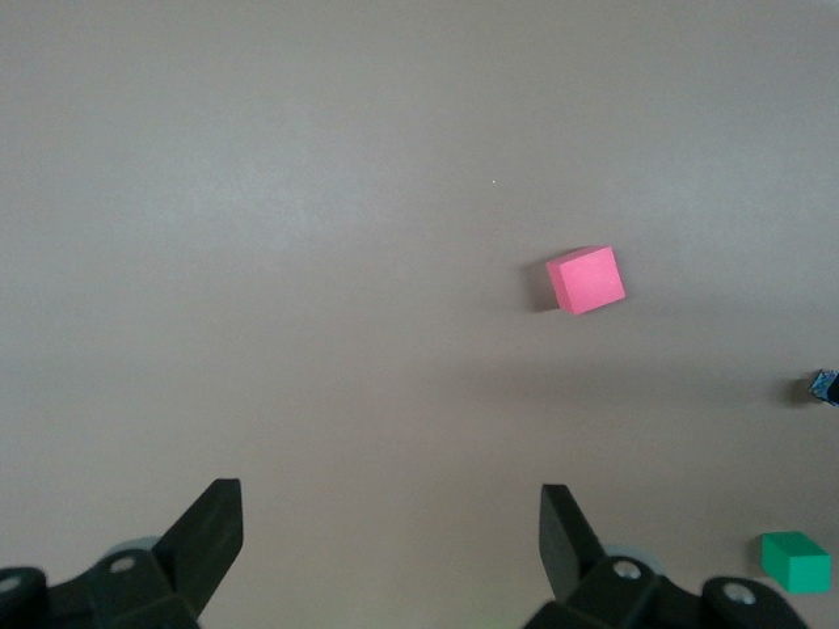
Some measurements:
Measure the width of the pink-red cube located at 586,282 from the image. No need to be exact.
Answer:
69 millimeters.
